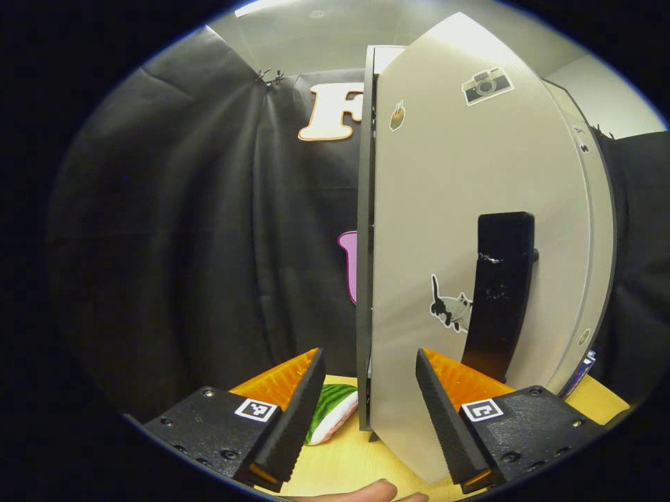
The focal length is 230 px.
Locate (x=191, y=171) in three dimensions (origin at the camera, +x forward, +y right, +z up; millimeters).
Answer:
(432, -361, 217)

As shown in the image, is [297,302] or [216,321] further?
[297,302]

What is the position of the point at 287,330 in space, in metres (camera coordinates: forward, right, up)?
(0.686, -0.164, -0.296)

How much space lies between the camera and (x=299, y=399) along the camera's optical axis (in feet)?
0.252

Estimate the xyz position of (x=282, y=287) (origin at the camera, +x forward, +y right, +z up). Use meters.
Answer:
(0.693, -0.171, -0.131)

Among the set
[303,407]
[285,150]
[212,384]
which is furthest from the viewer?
[285,150]

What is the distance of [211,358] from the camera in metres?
0.471

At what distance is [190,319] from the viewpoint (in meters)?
0.442

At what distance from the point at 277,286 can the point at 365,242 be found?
0.461m

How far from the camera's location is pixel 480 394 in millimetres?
63

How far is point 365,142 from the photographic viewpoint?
0.293 meters

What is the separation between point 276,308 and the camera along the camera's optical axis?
2.190 ft

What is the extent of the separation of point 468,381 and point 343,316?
2.049ft

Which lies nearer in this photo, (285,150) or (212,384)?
(212,384)

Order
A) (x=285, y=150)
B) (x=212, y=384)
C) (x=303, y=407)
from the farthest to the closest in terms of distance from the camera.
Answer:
(x=285, y=150) > (x=212, y=384) > (x=303, y=407)

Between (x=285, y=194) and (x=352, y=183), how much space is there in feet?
0.689

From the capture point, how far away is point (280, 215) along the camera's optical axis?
669 mm

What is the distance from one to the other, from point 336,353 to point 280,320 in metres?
0.238

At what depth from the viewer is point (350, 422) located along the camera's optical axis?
0.436m

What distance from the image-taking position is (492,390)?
0.063 meters

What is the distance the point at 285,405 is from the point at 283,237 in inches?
24.89

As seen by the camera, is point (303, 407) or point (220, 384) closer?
point (303, 407)

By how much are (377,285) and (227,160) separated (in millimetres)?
571
